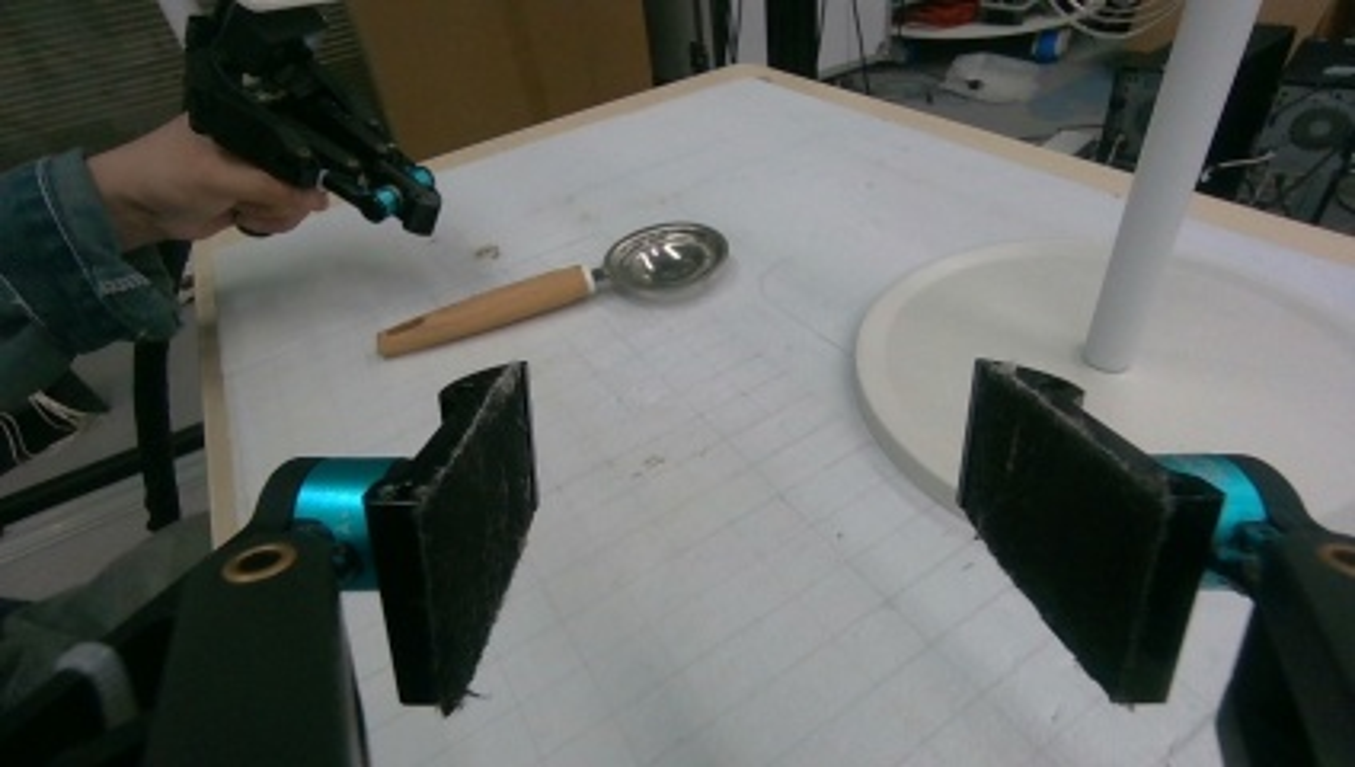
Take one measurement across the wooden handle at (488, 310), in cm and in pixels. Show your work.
Actual size ≈ 12.1 cm
Edges: (377, 346), (590, 278)
Size in the image = sqrt((590 - 377)^2 + (346 - 278)^2) = 224 px
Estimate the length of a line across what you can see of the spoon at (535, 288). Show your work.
Actual size ≈ 16.9 cm
Edges: (432, 310), (726, 248)
Size in the image = sqrt((726 - 432)^2 + (310 - 248)^2) = 300 px
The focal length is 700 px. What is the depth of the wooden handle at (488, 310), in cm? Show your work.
Distance from the camera = focal length * actual size / size in the image = 700 * 12.1 / 224 = 37.8 cm
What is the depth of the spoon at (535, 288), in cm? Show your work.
Distance from the camera = focal length * actual size / size in the image = 700 * 16.9 / 300 = 39.4 cm
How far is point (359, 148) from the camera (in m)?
0.376
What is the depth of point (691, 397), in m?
0.325
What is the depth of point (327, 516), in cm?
7.4
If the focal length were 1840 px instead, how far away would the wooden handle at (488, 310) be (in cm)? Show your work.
Distance from the camera = focal length * actual size / size in the image = 1840 * 12.1 / 224 = 99.4 cm
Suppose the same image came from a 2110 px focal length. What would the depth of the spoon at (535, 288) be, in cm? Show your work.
Distance from the camera = focal length * actual size / size in the image = 2110 * 16.9 / 300 = 118.9 cm
